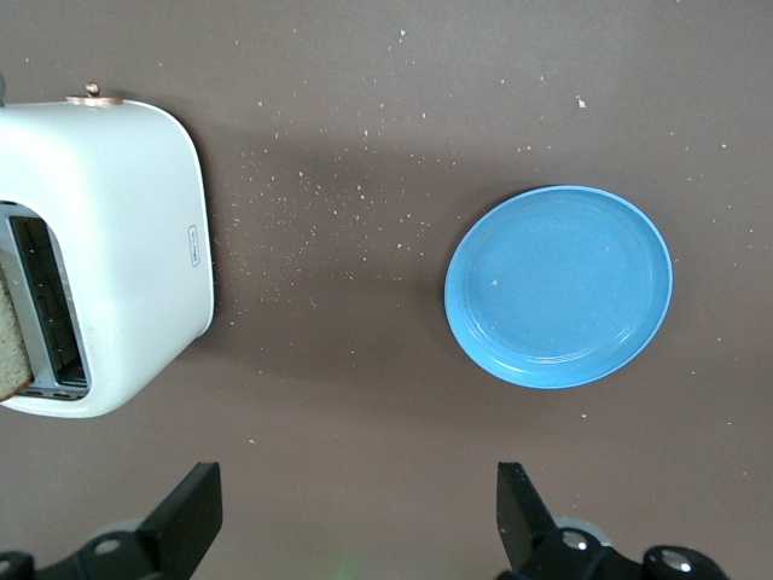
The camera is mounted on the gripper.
[request] To tow the toaster further from the centre of the photo, which side of it should the rope be tied to, right or left?
[reply] left
[request] Would taping a card over the right half of the image leave the blue plate at (559, 280) mostly uncovered?
[reply] no
